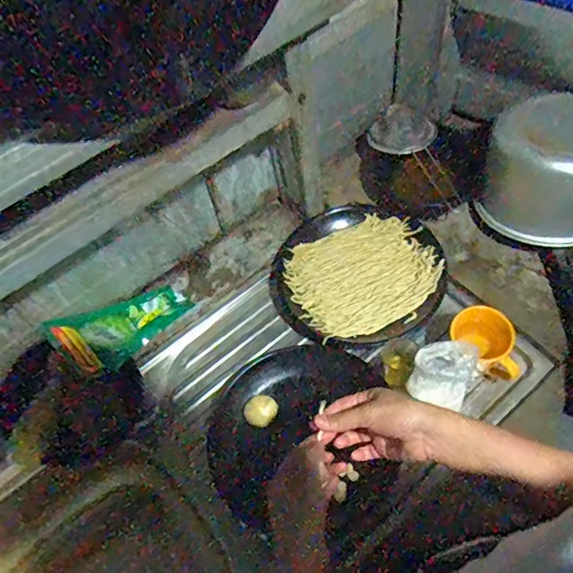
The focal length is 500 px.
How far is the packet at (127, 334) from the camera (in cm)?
72.8
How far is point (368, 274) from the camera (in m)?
0.770
